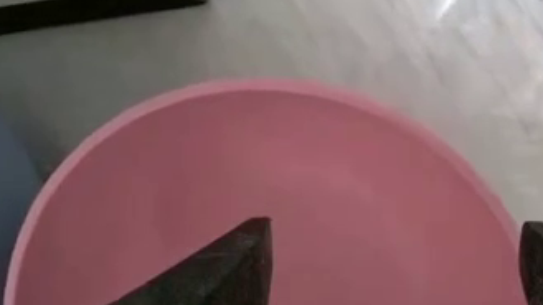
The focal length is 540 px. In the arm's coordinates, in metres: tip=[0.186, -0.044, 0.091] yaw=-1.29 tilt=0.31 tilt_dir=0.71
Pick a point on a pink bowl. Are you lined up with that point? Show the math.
Pink bowl: at (294, 297)
Spot straight below the gripper: (407, 193)
Offset right in the picture: about -0.046 m
Offset up in the picture: about -0.048 m
Picture right, in the arm's axes = (cos(yaw), sin(yaw)) = (cos(-1.29), sin(-1.29)) = (0.277, -0.961)
Picture up, in the arm's axes = (-sin(yaw), cos(yaw)) = (0.961, 0.277)
Move = offset right * picture right + offset up * picture up = -0.046 * (0.277, -0.961) + (-0.048) * (0.961, 0.277) = (-0.059, 0.031) m
New position = tip + move = (0.186, -0.044) + (-0.059, 0.031) = (0.127, -0.013) m
Length of the move = sqrt((-0.059)^2 + 0.031^2) = 0.067 m
Lined up (within 0.02 m)? 0.067 >= 0.02, so no
